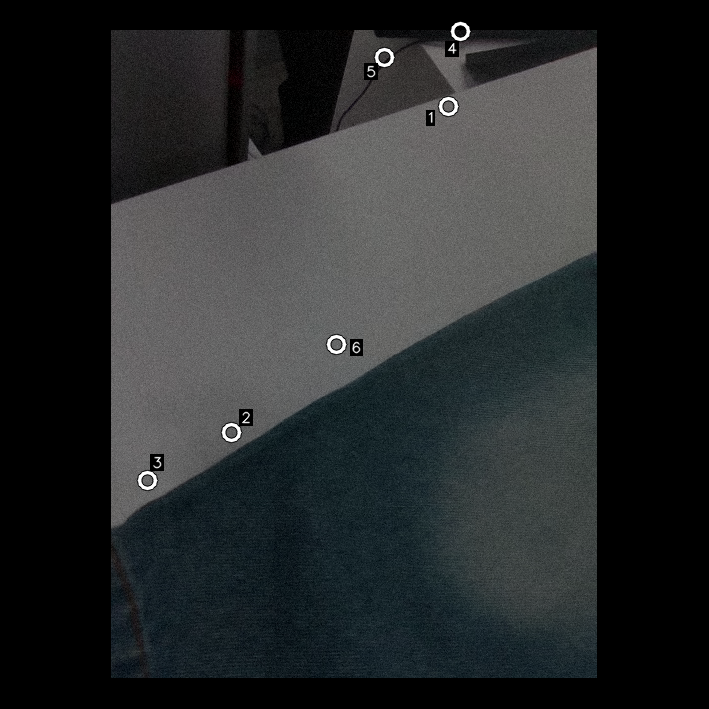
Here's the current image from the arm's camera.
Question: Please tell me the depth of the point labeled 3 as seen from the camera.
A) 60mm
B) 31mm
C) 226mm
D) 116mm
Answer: C

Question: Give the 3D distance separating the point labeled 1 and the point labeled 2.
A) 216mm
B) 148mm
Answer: A

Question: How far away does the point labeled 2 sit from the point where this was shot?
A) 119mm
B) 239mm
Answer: B

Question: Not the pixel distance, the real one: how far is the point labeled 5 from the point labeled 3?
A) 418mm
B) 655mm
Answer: B

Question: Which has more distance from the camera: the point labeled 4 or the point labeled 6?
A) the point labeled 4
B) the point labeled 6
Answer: A

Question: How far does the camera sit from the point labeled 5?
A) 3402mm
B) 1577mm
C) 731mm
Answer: C

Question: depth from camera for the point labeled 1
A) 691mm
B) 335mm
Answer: B

